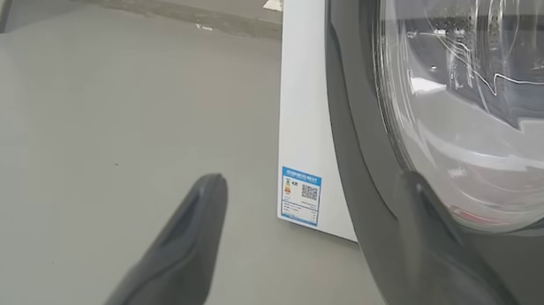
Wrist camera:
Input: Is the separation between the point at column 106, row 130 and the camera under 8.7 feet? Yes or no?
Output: yes
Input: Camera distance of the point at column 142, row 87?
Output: 4.1 feet
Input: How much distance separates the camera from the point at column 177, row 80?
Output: 4.3 feet
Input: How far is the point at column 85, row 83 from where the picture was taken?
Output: 4.2 feet
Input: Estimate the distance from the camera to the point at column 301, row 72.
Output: 2.0 feet
